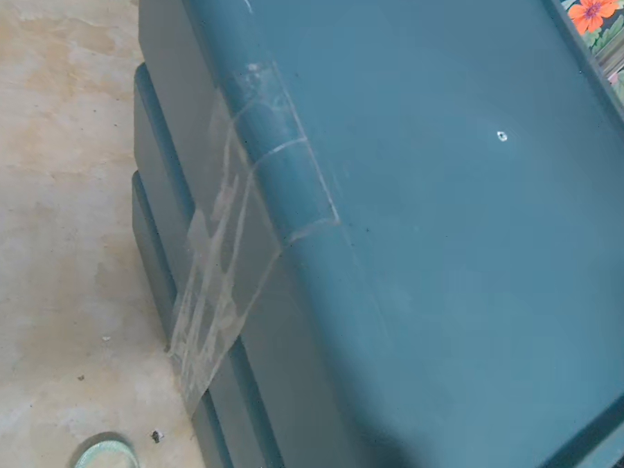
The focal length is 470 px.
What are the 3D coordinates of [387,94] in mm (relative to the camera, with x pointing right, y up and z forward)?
(24, 41, 146)

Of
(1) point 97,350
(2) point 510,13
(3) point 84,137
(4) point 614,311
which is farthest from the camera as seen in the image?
(3) point 84,137

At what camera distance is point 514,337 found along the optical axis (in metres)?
0.12

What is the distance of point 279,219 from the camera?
0.12 m

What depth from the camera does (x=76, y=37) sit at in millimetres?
399

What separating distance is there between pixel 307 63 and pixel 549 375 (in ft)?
0.36

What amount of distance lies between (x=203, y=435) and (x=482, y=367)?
0.620 ft

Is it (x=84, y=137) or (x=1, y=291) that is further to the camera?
(x=84, y=137)

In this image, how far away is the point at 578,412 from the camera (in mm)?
117

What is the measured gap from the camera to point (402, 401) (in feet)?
0.32

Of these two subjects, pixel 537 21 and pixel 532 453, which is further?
pixel 537 21

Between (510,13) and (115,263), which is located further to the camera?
(115,263)

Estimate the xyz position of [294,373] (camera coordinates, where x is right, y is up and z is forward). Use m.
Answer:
(-0.003, -0.033, 0.121)

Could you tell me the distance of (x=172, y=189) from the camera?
19.6 cm

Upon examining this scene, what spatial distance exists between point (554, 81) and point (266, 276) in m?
0.15

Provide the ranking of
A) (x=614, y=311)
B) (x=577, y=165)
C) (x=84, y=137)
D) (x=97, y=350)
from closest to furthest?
1. (x=614, y=311)
2. (x=577, y=165)
3. (x=97, y=350)
4. (x=84, y=137)

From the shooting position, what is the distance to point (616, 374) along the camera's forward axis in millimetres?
126

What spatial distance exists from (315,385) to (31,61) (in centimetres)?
35.6

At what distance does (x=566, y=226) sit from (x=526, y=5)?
0.11m

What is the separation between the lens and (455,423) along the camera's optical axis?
4.07 inches

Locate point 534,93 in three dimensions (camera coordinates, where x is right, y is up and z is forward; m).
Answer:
(0.091, 0.054, 0.176)

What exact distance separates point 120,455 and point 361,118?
23.3cm

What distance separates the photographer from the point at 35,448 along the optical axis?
0.27 m
